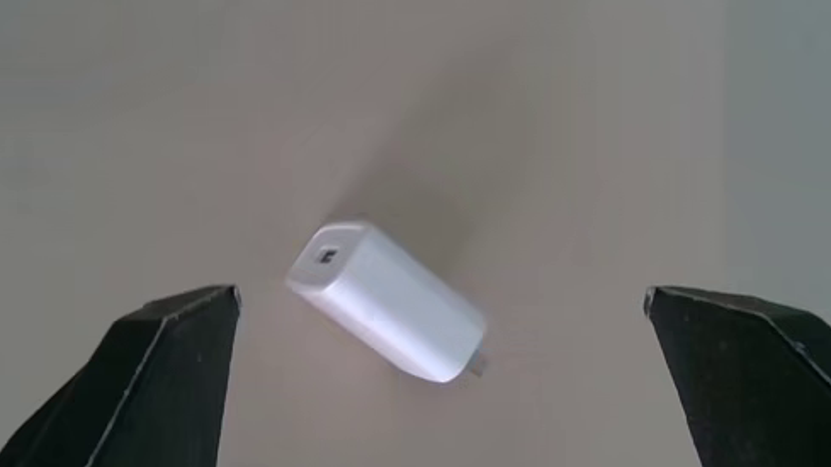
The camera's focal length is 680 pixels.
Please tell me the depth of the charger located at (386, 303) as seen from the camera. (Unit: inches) Depth: 8.2 in.
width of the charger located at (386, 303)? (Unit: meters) 0.032 m, roughly.
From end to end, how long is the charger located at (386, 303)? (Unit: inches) It's 2.7 in long.
